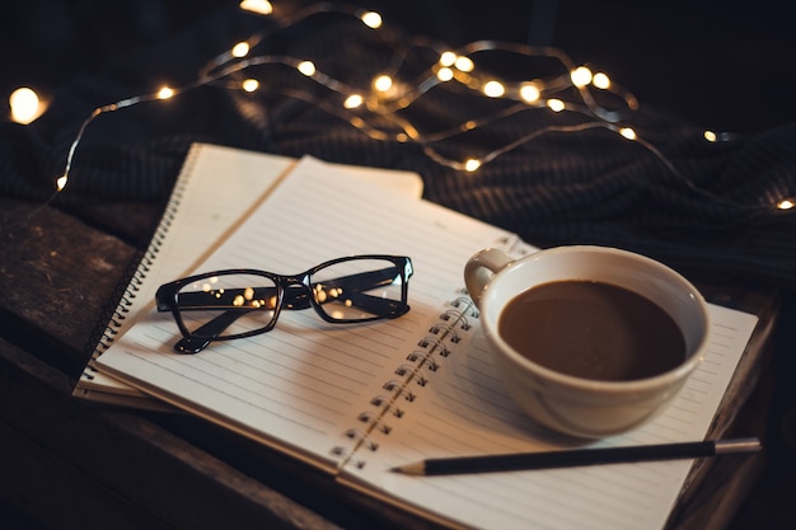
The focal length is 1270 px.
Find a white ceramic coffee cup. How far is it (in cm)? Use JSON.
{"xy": [571, 390], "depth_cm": 57.3}
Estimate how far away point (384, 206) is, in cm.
76.8
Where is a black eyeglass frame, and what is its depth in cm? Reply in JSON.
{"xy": [282, 303], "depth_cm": 68.8}
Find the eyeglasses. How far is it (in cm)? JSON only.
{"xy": [277, 292], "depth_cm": 68.2}
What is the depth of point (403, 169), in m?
0.825
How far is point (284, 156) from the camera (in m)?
0.821
